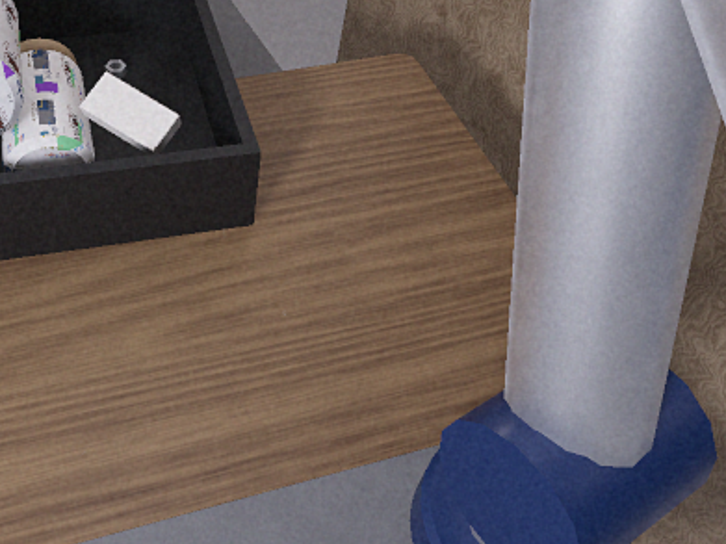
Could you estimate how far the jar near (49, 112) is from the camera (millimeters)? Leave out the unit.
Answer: 525
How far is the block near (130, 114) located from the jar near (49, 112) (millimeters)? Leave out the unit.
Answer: 57
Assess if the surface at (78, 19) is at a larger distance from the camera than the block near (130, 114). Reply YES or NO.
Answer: YES
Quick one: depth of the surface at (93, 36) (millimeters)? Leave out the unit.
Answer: 684
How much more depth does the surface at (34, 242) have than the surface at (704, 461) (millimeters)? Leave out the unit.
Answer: 136
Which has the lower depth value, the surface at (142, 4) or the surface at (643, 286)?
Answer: surface at (643, 286)
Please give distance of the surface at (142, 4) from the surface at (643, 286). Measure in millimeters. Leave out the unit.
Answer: 538
